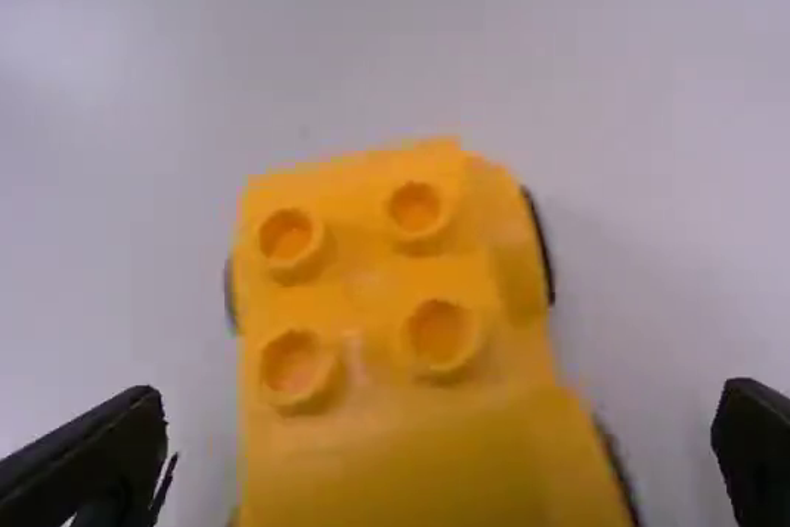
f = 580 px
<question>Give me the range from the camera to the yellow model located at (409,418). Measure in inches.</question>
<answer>2.6 inches</answer>
